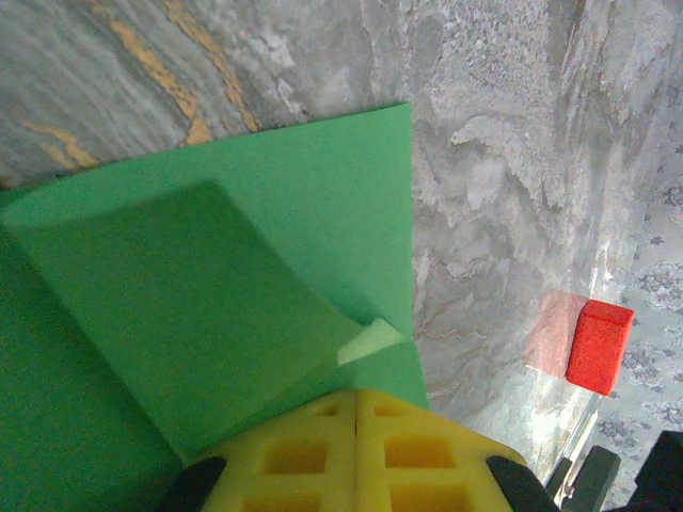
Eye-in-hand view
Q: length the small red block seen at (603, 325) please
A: 2.5 inches.
